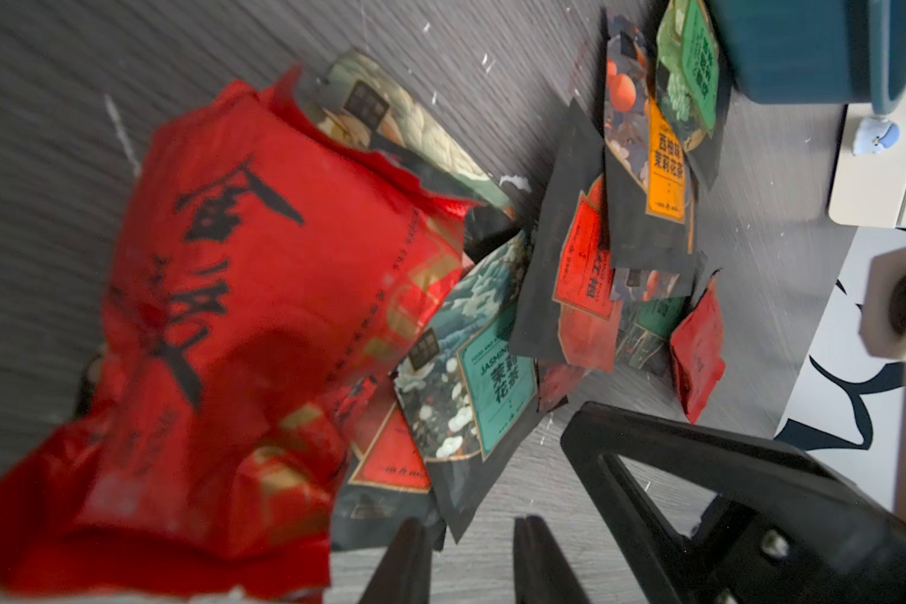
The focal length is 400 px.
If objects were handed over in order from the top of the image to the bottom, which of the puffier red sachet seen at (287,264) or the green label seen at (500,375) would be handed over last?
=> the green label
If the camera's far clipping plane were pulled steadily inward, which of the orange label seen at (583,286) or the puffier red sachet seen at (287,264) would get clipped first?
=> the orange label
In 'the orange label seen at (583,286) is ___ the camera than the puffier red sachet seen at (287,264)', which phrase, closer to or farther from, would make the sentence right?
=> farther from
A horizontal scan of the image sees the puffier red sachet seen at (287,264) before the orange label seen at (583,286). At which edge, right or left, does the scan finish?
=> right
To tow the orange label seen at (583,286) farther from the puffier red sachet seen at (287,264), which way should the robot drag it, left or right?
=> right
